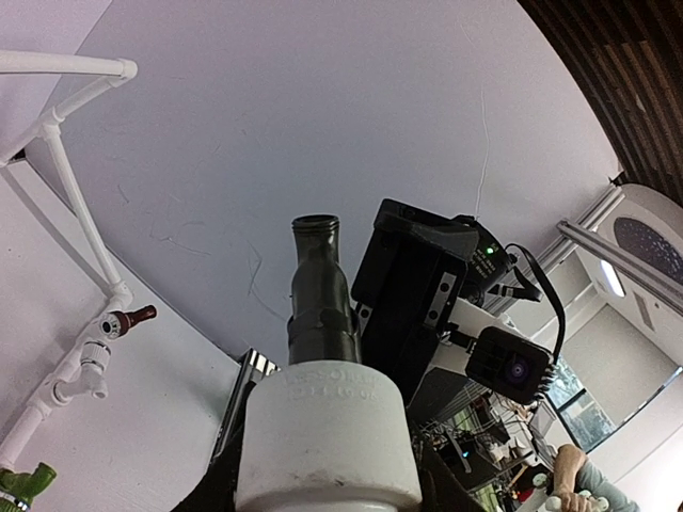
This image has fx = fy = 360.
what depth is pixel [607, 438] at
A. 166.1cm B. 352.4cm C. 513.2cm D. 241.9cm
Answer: B. 352.4cm
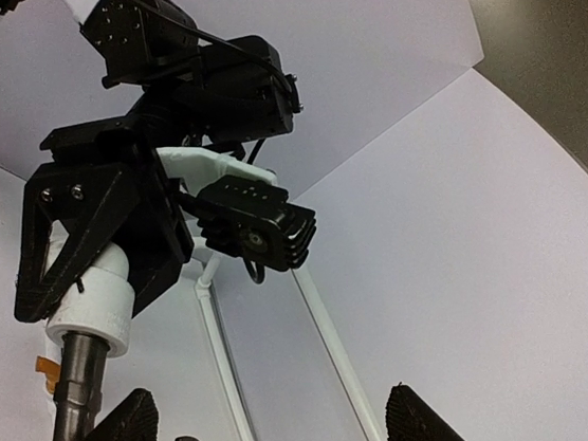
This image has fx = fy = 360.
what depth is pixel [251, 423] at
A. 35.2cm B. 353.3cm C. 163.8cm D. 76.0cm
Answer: D. 76.0cm
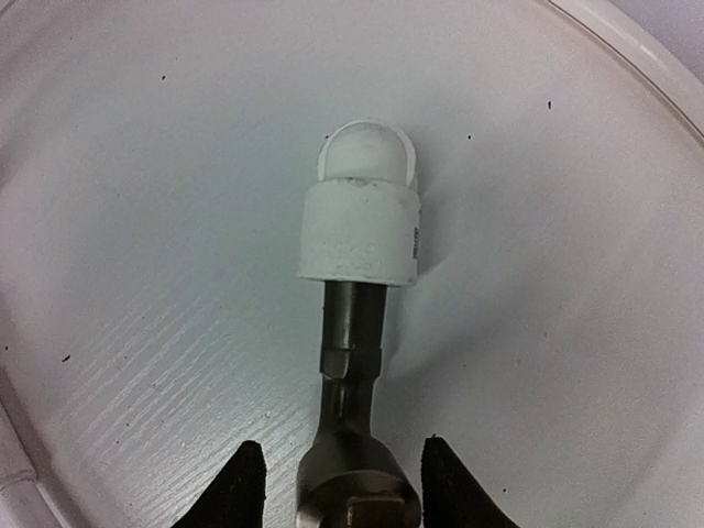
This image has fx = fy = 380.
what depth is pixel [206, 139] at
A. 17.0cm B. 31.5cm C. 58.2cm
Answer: A. 17.0cm
